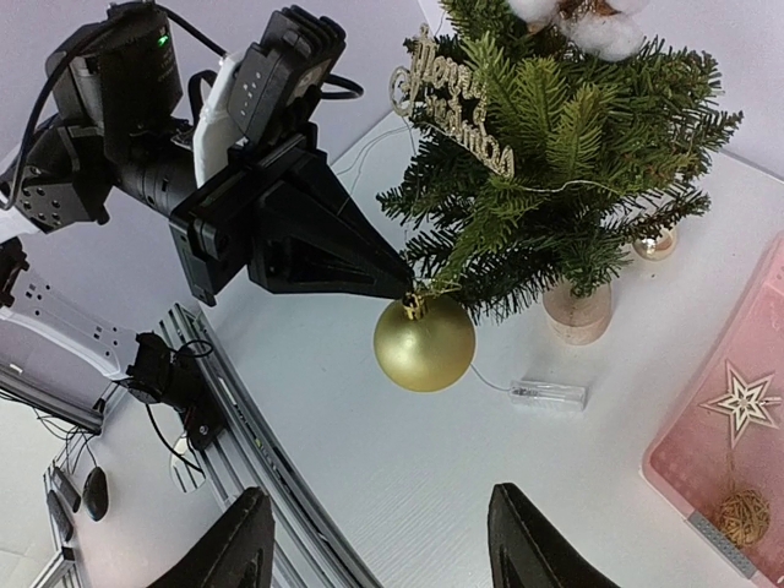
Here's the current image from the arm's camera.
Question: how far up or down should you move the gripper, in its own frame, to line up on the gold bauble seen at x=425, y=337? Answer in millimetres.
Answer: It's 25 mm down in the gripper's frame.

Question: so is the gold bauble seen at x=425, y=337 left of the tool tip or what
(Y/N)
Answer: N

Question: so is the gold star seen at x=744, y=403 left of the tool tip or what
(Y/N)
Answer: N

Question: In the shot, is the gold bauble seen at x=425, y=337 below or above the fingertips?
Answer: In the shot, the gold bauble seen at x=425, y=337 is above the fingertips.

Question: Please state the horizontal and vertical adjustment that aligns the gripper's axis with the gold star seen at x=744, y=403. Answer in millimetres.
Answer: Move the gripper 360 mm right and 143 mm down.

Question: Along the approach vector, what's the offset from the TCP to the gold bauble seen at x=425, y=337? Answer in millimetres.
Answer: Approximately 119 mm.

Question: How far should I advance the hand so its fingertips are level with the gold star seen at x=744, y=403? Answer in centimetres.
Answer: Something like 15.8 cm.

